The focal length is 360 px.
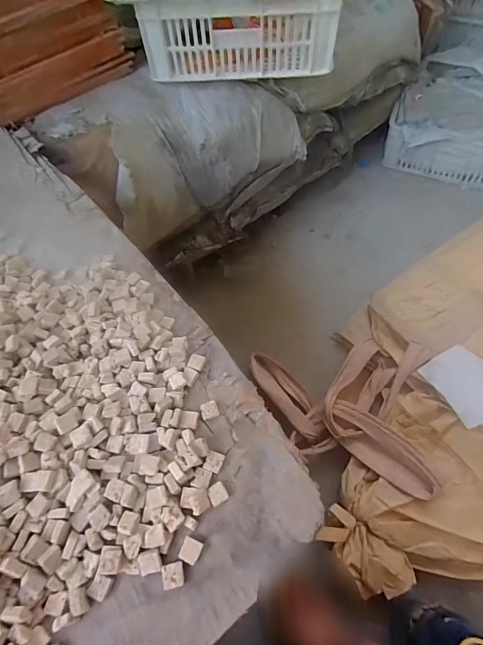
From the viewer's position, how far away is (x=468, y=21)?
1.385m

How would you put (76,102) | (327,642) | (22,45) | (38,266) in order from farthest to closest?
(76,102) → (22,45) → (327,642) → (38,266)

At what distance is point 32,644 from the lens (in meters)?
0.255

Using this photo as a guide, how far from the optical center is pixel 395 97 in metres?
1.135

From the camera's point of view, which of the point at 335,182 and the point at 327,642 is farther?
the point at 335,182

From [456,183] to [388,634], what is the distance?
119.3cm

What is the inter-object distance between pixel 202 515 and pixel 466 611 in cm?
60.5

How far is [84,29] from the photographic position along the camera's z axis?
0.743 metres

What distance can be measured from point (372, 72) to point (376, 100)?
10.4cm

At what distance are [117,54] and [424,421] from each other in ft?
3.451

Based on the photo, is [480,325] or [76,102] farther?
[480,325]

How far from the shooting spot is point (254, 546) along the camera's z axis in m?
0.277

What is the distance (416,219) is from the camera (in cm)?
106.5

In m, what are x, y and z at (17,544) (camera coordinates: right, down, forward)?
(-0.175, 0.173, 0.279)

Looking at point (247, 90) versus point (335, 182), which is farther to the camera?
point (335, 182)

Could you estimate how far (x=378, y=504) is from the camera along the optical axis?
0.634m

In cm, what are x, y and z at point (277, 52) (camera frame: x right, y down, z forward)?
(7.4, -56.0, 73.9)

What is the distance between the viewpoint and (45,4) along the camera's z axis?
2.218 ft

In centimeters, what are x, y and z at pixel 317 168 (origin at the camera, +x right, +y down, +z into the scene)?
(23.4, -47.9, 110.7)

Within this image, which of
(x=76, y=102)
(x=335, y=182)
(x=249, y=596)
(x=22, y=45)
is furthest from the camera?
(x=335, y=182)

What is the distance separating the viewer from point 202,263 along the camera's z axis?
1.060 meters

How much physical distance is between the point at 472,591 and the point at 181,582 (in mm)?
610

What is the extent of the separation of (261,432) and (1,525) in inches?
8.64
